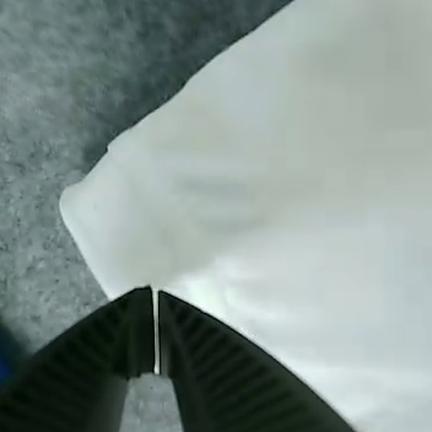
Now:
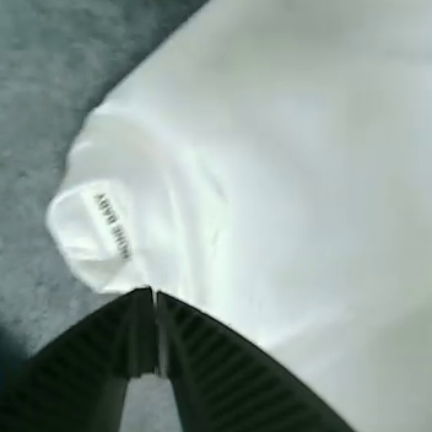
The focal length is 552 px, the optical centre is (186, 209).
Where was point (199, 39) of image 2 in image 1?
[302, 6]
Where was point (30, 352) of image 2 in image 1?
hidden
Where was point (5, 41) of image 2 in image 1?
[68, 4]
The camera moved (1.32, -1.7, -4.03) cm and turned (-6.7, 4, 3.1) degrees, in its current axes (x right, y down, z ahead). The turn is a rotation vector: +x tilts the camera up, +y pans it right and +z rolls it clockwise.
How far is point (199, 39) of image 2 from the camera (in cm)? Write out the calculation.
Same point in image 1: (302, 6)
Lens distortion: small
Corrected for the turn = (302, 6) rotated by (6.7, -4, -3.1) degrees = (254, -73)
Shift in y = -73 − 39 = -112 px
Pixels from centre = -73 − 209 = -282 px
Depth = (focal length × move down − pixels from centre × move ahead) / shift = (552 × (-1.7) − (-282) × (-4.03)) / (-112) = (-938.4 − 1136.46) / (-112) = -2074.86 / (-112) = 18.5 cm
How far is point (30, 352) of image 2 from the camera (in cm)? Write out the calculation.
Same point in image 1: hidden, so can't triangulate
Depth ≈ 22.7 cm
